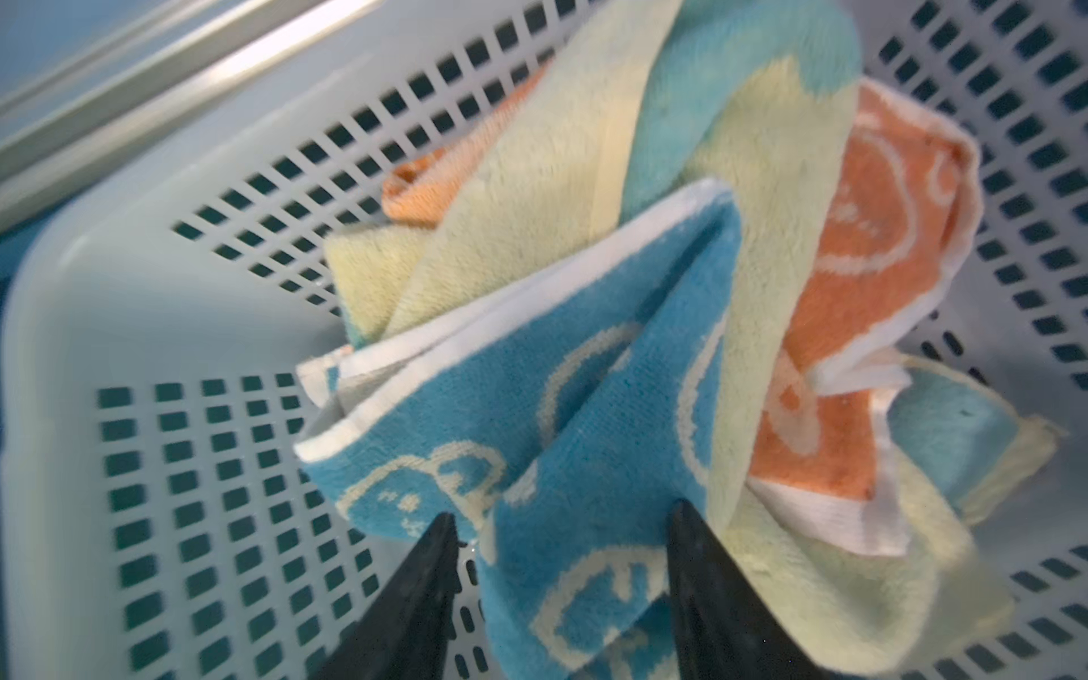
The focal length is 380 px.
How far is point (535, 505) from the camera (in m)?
0.09
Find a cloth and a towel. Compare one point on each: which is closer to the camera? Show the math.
Cloth: at (961, 433), depth ≈ 13.2 cm
Towel: at (545, 412), depth ≈ 9.7 cm
Compare the depths: 9.7 < 13.2
Closer: towel
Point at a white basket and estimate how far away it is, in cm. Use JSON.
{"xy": [187, 565], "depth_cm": 11.6}
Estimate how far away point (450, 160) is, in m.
0.11
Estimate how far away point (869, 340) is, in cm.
10.6
